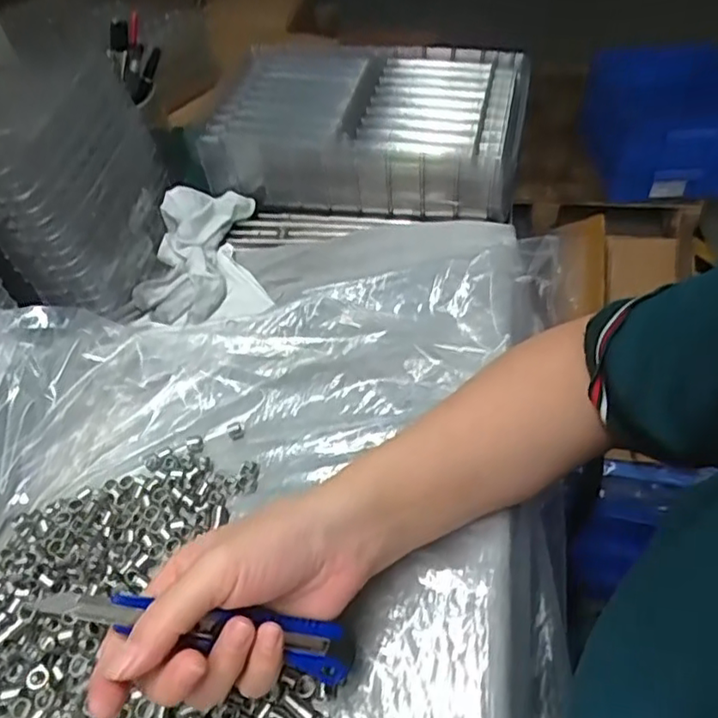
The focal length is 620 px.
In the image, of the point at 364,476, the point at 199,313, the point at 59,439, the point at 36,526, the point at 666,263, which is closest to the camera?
the point at 364,476

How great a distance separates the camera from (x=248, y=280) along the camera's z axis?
0.517 m

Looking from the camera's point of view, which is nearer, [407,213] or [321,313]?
[321,313]

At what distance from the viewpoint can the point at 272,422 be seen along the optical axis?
17.08 inches

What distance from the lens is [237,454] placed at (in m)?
0.420

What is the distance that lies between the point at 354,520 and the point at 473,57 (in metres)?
0.510

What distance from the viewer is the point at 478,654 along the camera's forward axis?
1.042ft

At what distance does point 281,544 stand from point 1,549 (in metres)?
0.209

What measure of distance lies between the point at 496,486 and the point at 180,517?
0.194m

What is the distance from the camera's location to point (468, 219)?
0.523 metres

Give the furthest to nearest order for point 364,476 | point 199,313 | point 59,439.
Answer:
1. point 199,313
2. point 59,439
3. point 364,476

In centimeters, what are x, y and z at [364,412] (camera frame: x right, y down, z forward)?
(0.4, 3.6, 42.2)

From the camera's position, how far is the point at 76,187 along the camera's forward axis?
0.447 metres

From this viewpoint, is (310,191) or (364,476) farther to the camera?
(310,191)

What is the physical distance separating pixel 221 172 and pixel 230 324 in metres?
0.164

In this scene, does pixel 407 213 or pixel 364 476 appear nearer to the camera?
pixel 364 476

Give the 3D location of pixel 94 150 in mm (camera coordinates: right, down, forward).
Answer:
(-202, -159, 475)

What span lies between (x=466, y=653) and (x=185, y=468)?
0.679 ft

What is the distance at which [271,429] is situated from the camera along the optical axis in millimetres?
430

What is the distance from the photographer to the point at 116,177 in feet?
1.610

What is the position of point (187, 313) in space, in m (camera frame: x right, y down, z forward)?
(-0.136, -0.036, 0.494)

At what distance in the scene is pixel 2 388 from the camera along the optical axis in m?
0.397

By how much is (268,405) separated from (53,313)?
151mm
